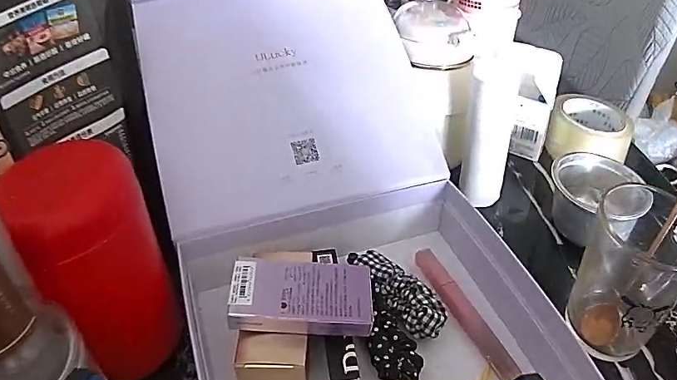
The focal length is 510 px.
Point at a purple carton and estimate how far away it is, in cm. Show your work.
Pixel: (301, 294)
Endpoints: (229, 294), (371, 302)
Size in pixels = √((371 - 229)² + (302 - 294)²) = 142 px
Real size ≈ 8.9 cm
Distance from the camera = focal length · real size / size in pixels = 510 · 8.9 / 142 = 32.0 cm
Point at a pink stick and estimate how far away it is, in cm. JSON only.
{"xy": [461, 312], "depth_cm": 35.4}
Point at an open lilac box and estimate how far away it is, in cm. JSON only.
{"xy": [519, 283], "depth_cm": 33.1}
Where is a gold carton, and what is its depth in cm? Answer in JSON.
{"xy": [269, 364], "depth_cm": 30.3}
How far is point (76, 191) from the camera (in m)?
0.265
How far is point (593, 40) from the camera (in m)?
0.647
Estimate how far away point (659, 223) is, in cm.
30.2
